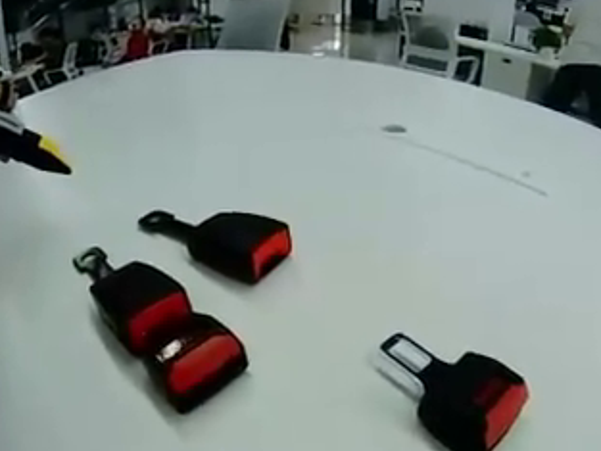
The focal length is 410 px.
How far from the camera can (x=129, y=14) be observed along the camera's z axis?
4.83 m

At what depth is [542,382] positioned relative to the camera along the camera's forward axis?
23.0 cm

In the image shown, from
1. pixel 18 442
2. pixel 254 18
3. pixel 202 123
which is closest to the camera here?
pixel 18 442

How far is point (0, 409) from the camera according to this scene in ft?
0.67

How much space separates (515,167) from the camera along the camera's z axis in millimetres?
610

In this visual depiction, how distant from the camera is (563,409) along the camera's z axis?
0.21 meters

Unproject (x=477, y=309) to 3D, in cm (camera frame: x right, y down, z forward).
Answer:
(14.0, 6.2, 29.8)

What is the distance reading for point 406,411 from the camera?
216mm

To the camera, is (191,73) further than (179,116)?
Yes

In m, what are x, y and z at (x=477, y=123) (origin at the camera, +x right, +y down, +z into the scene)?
(0.385, -0.243, 0.837)

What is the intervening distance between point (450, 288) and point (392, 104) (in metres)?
0.65

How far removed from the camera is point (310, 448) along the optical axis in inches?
7.67

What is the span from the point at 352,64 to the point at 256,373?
123.1 cm

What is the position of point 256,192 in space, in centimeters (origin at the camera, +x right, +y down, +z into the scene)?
(-5.1, -3.9, 47.8)

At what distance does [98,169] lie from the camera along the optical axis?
58.4 centimetres

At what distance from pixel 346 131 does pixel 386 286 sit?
44.3 cm

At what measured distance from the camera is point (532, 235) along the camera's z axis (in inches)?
16.20

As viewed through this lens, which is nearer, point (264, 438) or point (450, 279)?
point (264, 438)

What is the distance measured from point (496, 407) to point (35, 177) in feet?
2.34

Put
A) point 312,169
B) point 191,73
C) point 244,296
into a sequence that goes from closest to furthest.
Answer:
point 244,296, point 312,169, point 191,73

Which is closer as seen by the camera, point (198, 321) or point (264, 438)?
point (264, 438)

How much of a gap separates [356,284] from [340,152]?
0.33 meters

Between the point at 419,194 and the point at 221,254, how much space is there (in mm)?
268
